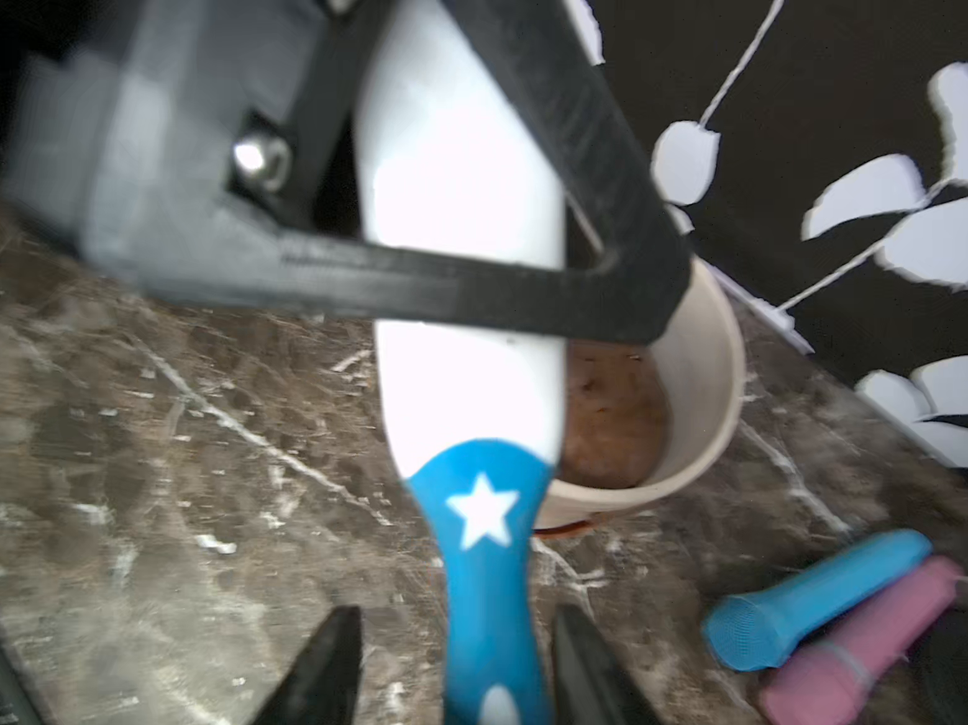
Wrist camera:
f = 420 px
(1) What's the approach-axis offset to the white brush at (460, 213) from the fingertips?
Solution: 1.0 cm along the approach axis.
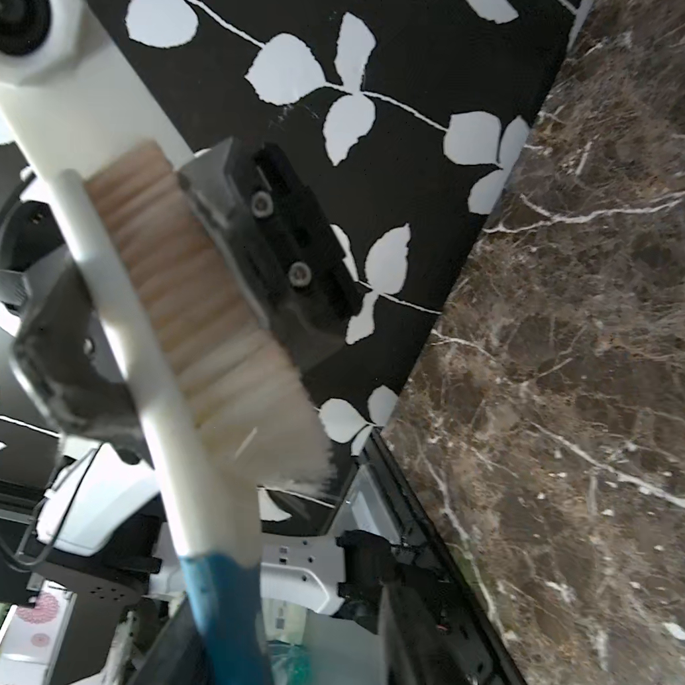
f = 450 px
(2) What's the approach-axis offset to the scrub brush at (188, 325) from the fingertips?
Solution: 1.7 cm along the approach axis.
